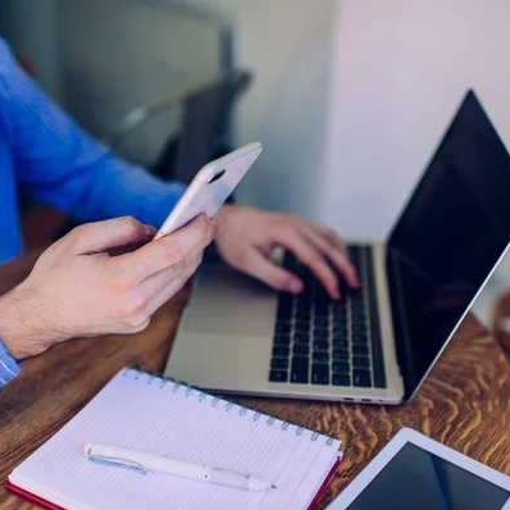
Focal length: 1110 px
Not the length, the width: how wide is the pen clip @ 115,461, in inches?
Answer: 0.2 inches.
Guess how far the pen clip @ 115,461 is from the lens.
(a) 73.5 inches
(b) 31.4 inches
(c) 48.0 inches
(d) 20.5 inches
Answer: (b) 31.4 inches
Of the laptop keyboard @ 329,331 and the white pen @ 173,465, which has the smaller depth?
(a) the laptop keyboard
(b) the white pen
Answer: (b) the white pen
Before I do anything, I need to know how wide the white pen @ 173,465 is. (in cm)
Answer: 0.9 centimeters.
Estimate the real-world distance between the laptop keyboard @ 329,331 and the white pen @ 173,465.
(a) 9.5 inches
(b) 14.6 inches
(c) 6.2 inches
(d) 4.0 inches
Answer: (a) 9.5 inches
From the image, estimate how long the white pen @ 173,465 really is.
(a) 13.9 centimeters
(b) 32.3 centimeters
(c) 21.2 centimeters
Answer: (a) 13.9 centimeters
